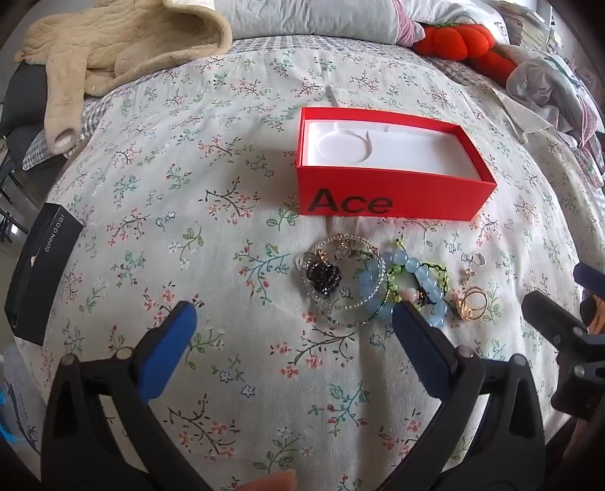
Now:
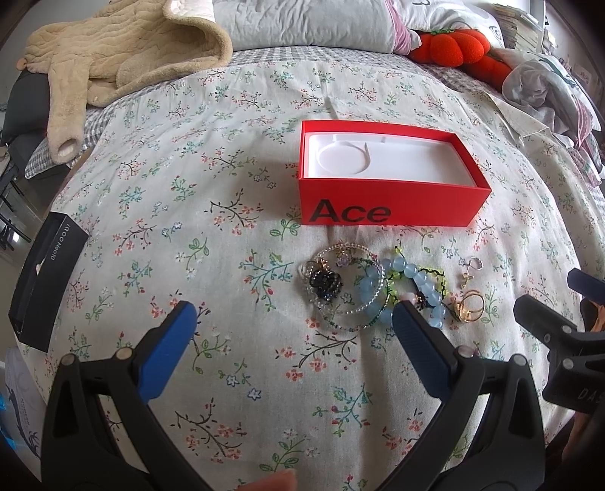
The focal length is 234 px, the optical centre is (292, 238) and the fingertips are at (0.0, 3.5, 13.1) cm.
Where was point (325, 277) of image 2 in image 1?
[324, 270]
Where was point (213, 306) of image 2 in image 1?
[206, 299]
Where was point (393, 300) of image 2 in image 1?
[393, 295]
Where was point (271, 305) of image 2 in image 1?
[266, 298]
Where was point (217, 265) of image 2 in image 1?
[211, 256]
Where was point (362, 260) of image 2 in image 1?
[361, 253]
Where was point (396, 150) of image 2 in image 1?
[399, 140]
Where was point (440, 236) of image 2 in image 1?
[443, 229]
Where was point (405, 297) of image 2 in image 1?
[406, 292]
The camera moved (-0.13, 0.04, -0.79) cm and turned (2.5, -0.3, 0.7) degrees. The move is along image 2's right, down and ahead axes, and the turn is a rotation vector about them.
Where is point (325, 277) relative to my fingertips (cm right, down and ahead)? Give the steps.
Same point in image 1: (324, 270)
Lens distortion: small
Without the rotation = (324, 270) rotated by (-2.5, 0.3, -0.7) degrees = (326, 280)
Disparity in y = 280 - 277 = 3 px, too small to triangulate
Estimated depth: about 17.9 cm
Right of the camera = (x - centre x) * depth / focal length = (325 - 292) * 17.9 / 234 = 2.5 cm
Down from the camera = (y - centre y) * depth / focal length = (277 - 238) * 17.9 / 234 = 3.0 cm
Offset = (right, down, depth) - fingertips = (2.5, 3.0, 17.9) - (0.0, 3.5, 13.1) = (2.5, -0.5, 4.8) cm
Between the fingers? no
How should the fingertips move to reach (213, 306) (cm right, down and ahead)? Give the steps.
Same point in image 1: (206, 299)
Lens distortion: small
Without the rotation = (206, 299) rotated by (-2.5, 0.3, -0.7) degrees = (207, 311)
Disparity in x = 207 - 213 = -6 px, too small to triangulate
Estimated depth: about 17.7 cm
Right of the camera: about -6.5 cm
Down from the camera: about 5.6 cm
Offset = (right, down, depth) - fingertips = (-6.5, 5.6, 17.7) - (0.0, 3.5, 13.1) = (-6.5, 2.1, 4.6) cm
Between the fingers? no
